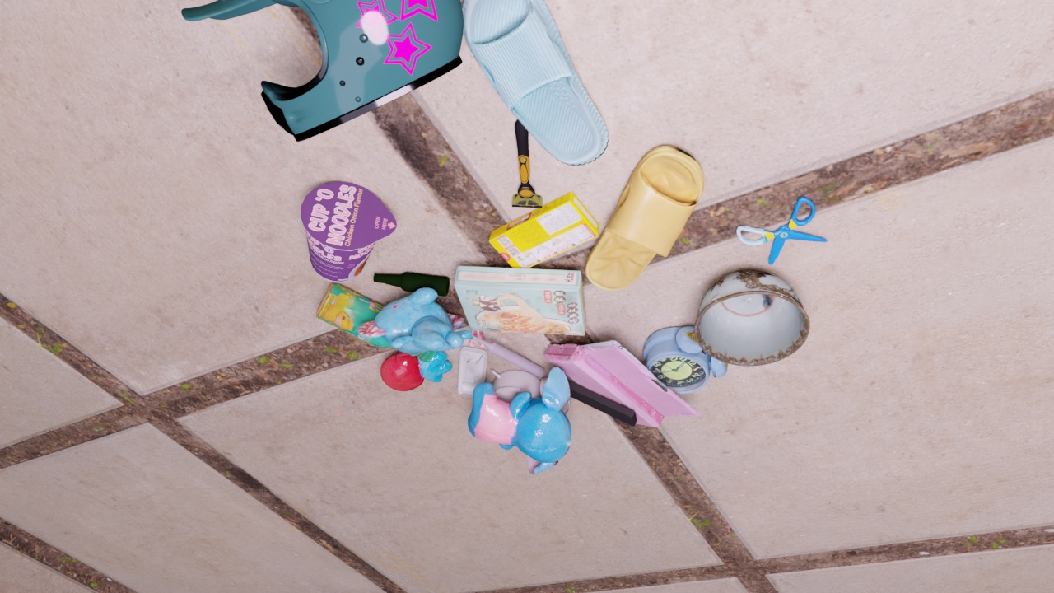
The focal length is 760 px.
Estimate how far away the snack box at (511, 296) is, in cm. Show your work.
Edges: (457, 297), (583, 302)
Actual size parallel to the image plane ≈ 20.0 cm
Size in pixels = √((583 - 457)² + (302 - 297)²) = 126 px
Distance from the camera = focal length × actual size / size in pixels = 760 × 20.0 / 126 = 120.6 cm
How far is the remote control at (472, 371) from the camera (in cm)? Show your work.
Edges: (473, 347), (469, 396)
Actual size parallel to the image plane ≈ 9.0 cm
Size in pixels = √((473 - 469)² + (396 - 347)²) = 49 px
Distance from the camera = focal length × actual size / size in pixels = 760 × 9.0 / 49 = 139.6 cm
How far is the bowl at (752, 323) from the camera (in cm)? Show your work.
Edges: (694, 323), (810, 323)
Actual size parallel to the image plane ≈ 17.0 cm
Size in pixels = 810 - 694 = 116 px
Distance from the camera = focal length × actual size / size in pixels = 760 × 17.0 / 116 = 111.4 cm
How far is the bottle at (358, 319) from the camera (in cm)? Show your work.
Edges: (318, 307), (391, 345)
Actual size parallel to the image plane ≈ 14.1 cm
Size in pixels = √((391 - 318)² + (345 - 307)²) = 82 px
Distance from the camera = focal length × actual size / size in pixels = 760 × 14.1 / 82 = 130.7 cm
